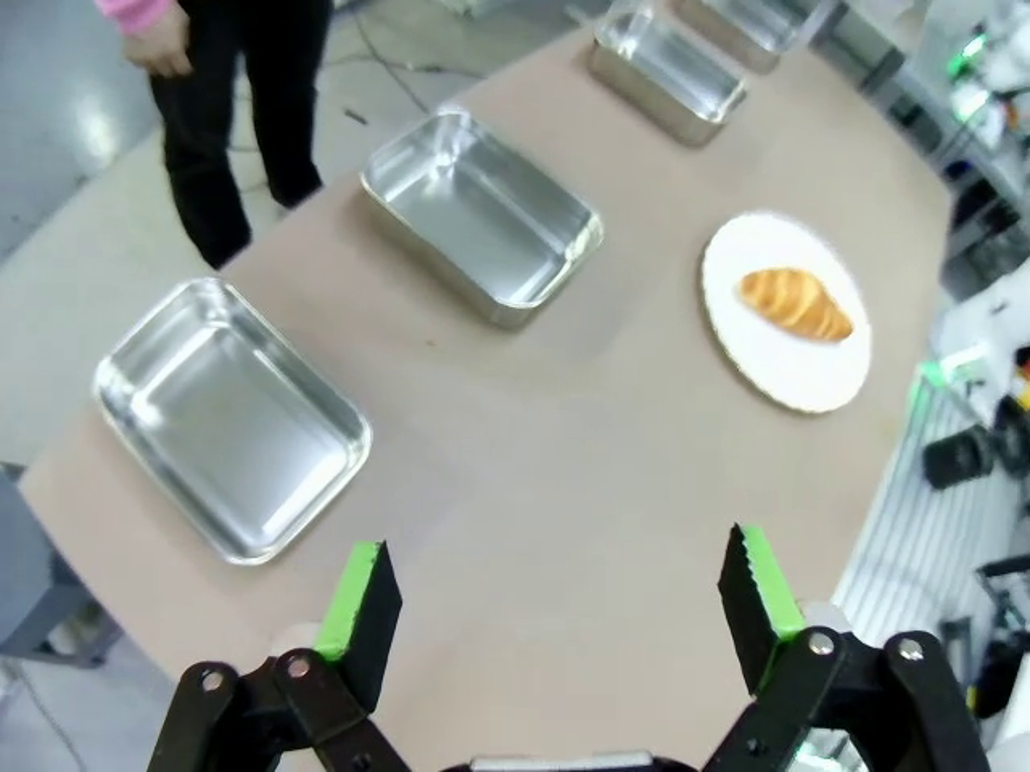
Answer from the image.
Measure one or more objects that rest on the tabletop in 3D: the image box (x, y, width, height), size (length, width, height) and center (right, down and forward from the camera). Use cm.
silver metal tray: [93, 278, 279, 287], [18.4, 13.5, 4.6], [-20.2, 2.2, 37.3] cm
silver metal tray: [362, 108, 240, 220], [18.7, 13.9, 5.2], [-3.5, -14.2, 47.5] cm

